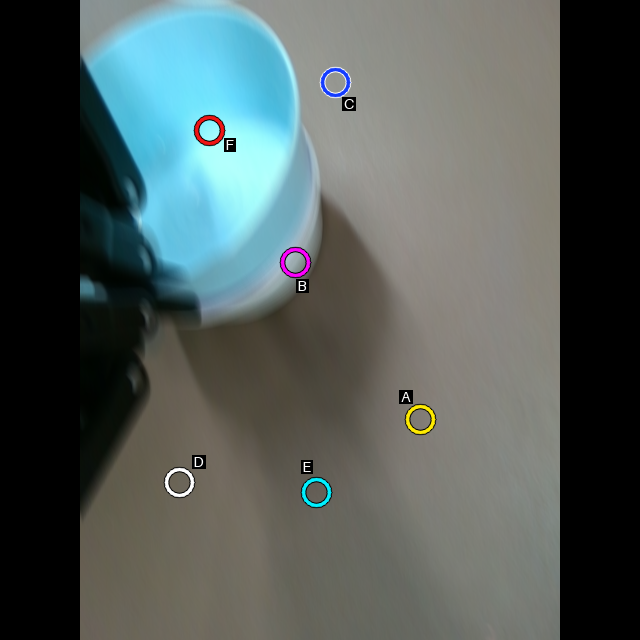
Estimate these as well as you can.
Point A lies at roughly 0.18 m from the camera.
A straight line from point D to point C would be 0.24 m long.
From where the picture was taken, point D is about 0.21 m away.
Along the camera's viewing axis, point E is 0.19 m out.
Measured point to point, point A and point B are 0.09 m apart.
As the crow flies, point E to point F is 0.18 m.
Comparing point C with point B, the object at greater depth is point C.
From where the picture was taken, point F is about 0.19 m away.
